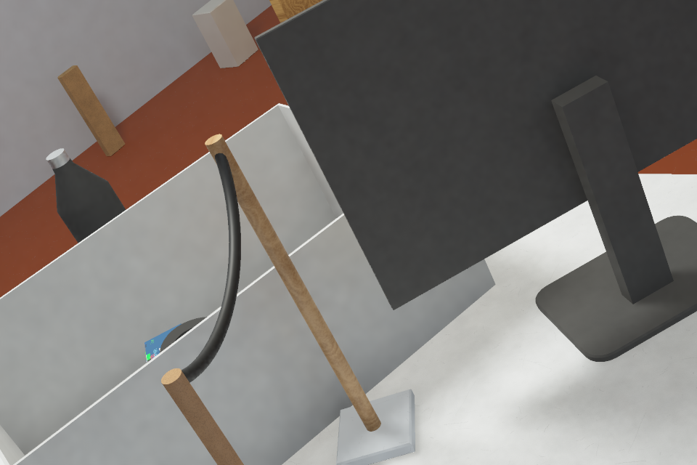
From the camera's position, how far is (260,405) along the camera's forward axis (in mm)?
1198

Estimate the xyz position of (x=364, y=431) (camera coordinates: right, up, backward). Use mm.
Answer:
(18, -230, -1197)

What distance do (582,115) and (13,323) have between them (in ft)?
2.720

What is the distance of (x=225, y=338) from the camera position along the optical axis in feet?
3.780

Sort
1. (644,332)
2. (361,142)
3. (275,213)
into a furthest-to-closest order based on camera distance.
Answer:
(275,213) → (644,332) → (361,142)

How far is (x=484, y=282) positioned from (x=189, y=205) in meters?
0.465

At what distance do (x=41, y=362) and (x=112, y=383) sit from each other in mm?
115

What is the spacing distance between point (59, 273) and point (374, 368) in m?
0.482

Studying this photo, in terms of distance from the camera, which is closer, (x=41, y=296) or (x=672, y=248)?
(x=672, y=248)

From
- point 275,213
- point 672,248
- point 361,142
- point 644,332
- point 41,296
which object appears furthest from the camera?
point 275,213

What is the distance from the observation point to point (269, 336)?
1.182m

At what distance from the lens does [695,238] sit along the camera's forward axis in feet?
4.065

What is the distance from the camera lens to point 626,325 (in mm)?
1164

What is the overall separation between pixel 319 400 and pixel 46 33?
11.247 feet

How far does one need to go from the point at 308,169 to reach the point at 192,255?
0.751ft

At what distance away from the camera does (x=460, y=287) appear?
4.324 feet

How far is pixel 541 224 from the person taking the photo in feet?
3.747

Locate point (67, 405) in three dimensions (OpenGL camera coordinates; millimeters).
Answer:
(-407, -250, -1499)

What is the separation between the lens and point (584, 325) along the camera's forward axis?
1.196 metres

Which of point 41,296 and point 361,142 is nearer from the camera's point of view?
point 361,142

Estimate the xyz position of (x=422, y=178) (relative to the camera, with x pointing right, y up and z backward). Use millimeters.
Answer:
(78, 56, -1077)

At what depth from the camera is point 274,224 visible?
1.613m

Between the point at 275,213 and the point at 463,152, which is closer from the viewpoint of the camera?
the point at 463,152
